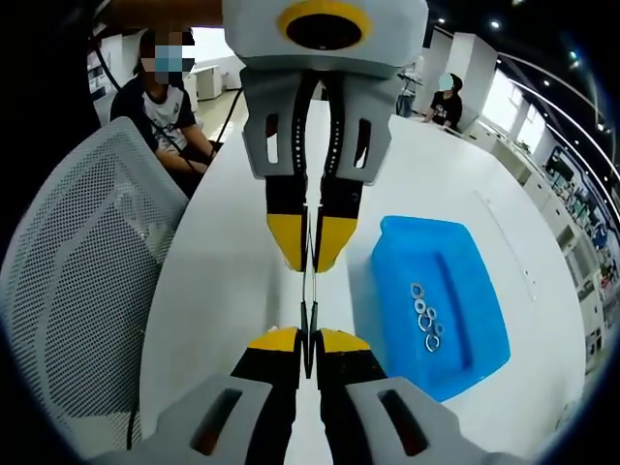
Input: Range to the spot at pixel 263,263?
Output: It's about 0.198 m away.
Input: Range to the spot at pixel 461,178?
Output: It's about 0.391 m away.
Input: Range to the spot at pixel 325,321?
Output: It's about 0.169 m away.
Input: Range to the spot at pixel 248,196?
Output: It's about 0.257 m away.
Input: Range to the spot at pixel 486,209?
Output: It's about 0.329 m away.
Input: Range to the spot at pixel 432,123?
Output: It's about 1.610 m away.
